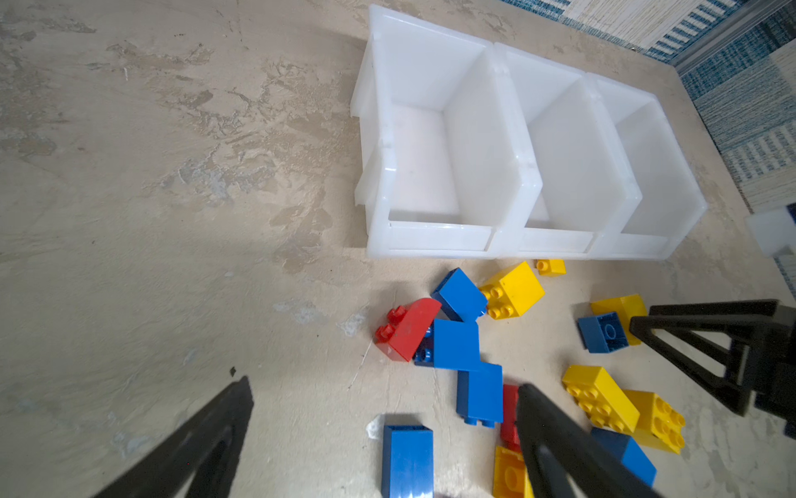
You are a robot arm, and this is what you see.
With a reach of 30 inches from the fingertips, would the gripper be unable to touch the small yellow brick at 659,428 without moving the arm? Format: JSON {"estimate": false}
OK, so which way does the blue brick at 457,293 need to be slid to line up with the gripper, left or right in this view? Format: JSON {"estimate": "left"}
is the small yellow brick at 659,428 down or up from the blue brick at 457,293 in the frame
Format: JSON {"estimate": "down"}
Would 13 inches of travel straight ahead put the fingertips short of the blue brick at 457,293? Format: JSON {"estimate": false}
